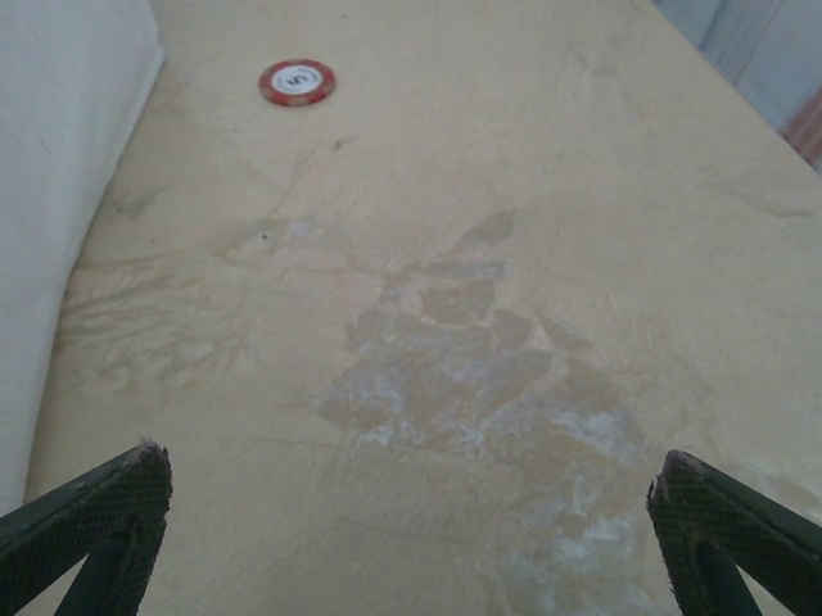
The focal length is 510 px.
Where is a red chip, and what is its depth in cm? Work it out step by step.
Position in the image: (292, 82)
Endpoints: (258, 82), (334, 82)
Span in pixels = 334 - 258 = 76 px
Physical span ≈ 4.0 cm
Depth = focal length × physical span / span in pixels = 510 × 4.0 / 76 = 26.8 cm
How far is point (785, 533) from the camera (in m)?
0.067
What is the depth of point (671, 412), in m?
0.169
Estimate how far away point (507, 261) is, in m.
0.204
